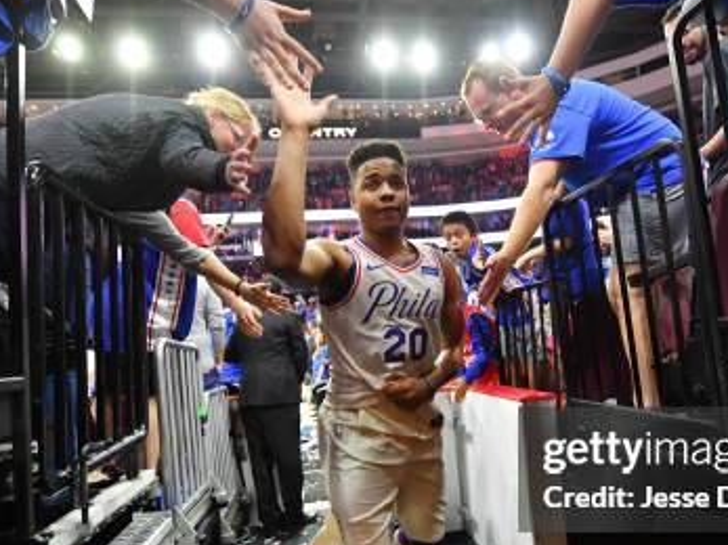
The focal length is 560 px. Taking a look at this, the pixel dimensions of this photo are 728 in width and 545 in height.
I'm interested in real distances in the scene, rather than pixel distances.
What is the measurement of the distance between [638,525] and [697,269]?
57.4 inches

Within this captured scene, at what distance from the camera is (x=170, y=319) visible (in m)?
3.77

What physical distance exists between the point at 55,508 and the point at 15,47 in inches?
49.3

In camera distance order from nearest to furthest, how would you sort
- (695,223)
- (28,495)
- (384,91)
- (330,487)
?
1. (28,495)
2. (695,223)
3. (330,487)
4. (384,91)

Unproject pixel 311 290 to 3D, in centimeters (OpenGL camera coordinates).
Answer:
(-22, -9, -246)

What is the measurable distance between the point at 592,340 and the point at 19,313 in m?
2.32

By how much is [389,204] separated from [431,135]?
1779 cm

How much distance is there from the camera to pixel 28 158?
2.27m

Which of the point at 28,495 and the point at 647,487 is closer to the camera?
the point at 28,495

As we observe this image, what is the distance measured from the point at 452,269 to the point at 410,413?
769 millimetres

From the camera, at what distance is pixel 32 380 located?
156 cm

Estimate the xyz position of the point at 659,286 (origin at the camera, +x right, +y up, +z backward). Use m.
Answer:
(1.47, -0.07, -2.65)

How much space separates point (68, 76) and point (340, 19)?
24.4ft

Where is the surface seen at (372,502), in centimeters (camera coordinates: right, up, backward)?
(4, -93, -217)

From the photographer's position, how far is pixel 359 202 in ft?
8.53

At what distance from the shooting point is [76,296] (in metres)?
1.89

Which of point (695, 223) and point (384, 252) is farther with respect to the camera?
point (384, 252)

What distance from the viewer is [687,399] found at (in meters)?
2.07

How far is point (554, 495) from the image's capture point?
271 centimetres

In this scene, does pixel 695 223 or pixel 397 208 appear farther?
pixel 397 208

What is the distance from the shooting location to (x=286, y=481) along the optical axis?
4.48 metres

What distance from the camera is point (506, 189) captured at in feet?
64.4

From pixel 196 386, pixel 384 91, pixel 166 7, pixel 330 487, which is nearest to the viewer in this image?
pixel 330 487
